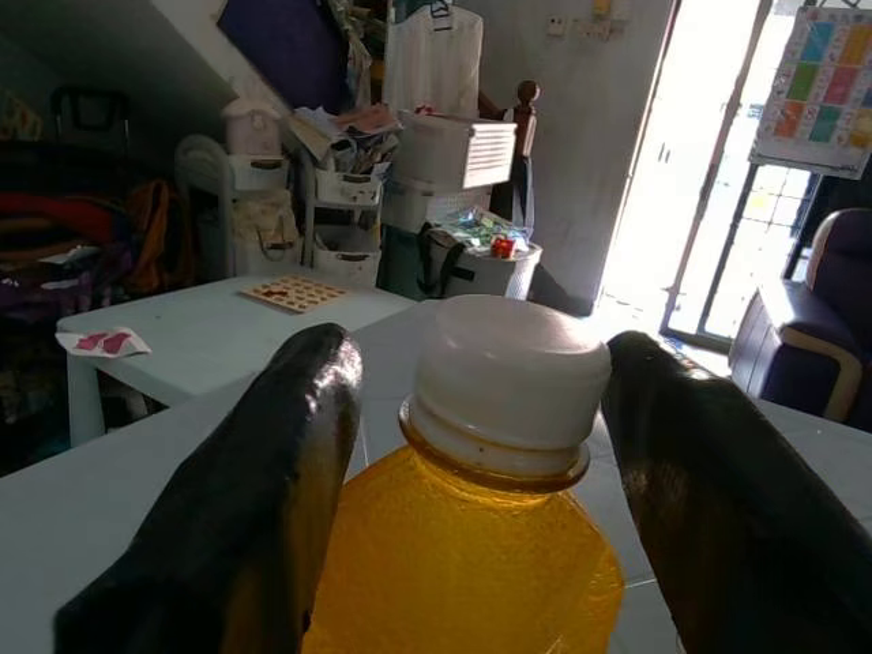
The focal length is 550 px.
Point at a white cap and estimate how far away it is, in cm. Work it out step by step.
Position in the image: (512, 374)
Edge pixels: (419, 364), (596, 409)
Span in the image = √((596 - 419)² + (409 - 364)²) = 183 px
Real span ≈ 2.7 cm
Depth = focal length · real span / span in the image = 550 · 2.7 / 183 = 8.1 cm
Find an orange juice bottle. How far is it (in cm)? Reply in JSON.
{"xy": [465, 548], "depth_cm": 8.7}
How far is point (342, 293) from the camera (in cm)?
148.4
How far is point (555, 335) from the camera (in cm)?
8.5
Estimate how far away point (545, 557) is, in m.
0.090
